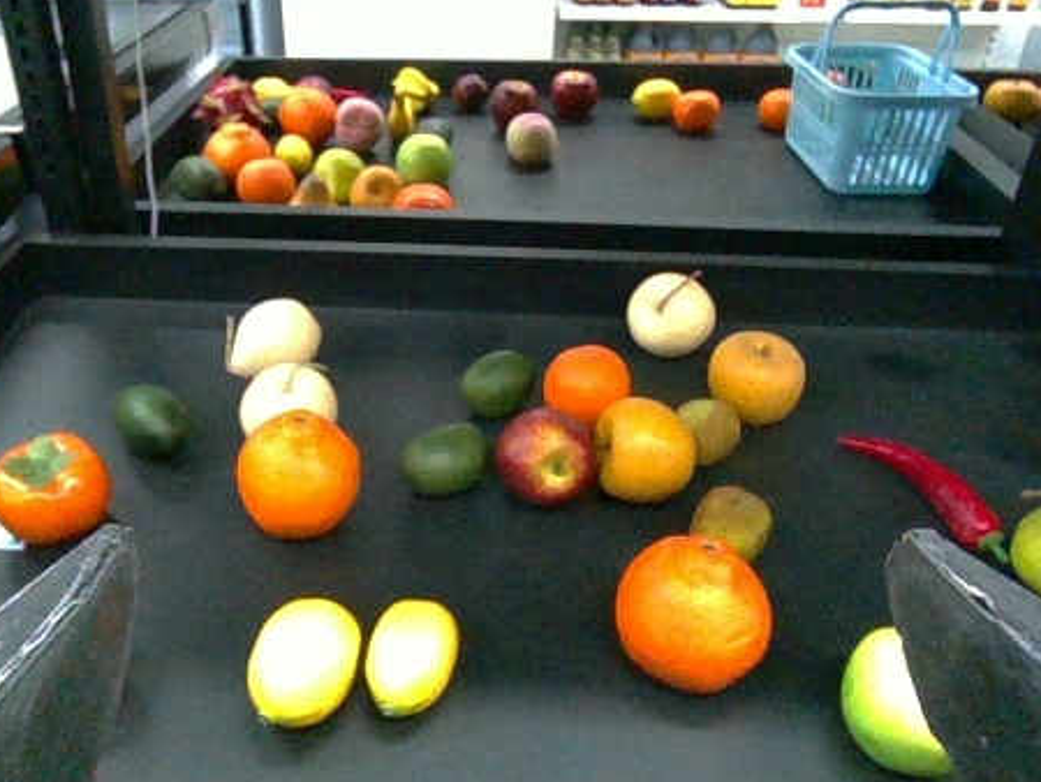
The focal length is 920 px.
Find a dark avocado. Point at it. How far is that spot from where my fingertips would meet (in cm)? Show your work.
Where the fingertips would meet: at (502, 563), depth ≈ 10.0 cm
Dark avocado: at (151, 417), depth ≈ 80.9 cm
Ahead = object depth - fingertip depth = 80.9 - 10.0 = 70.9 cm
Right of the fingertips ≈ -25.3 cm
Down from the fingertips ≈ 3.2 cm
Total distance = sqrt(ahead^2 + right^2 + down^2) = sqrt(70.9^2 + (-25.3)^2 + 3.2^2) = 75.3 cm
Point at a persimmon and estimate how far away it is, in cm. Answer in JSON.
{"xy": [47, 489], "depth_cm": 70.0}
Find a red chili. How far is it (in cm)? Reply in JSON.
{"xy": [917, 477], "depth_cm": 78.6}
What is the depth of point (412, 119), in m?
1.648
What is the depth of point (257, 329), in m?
0.930
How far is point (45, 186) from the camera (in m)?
1.066
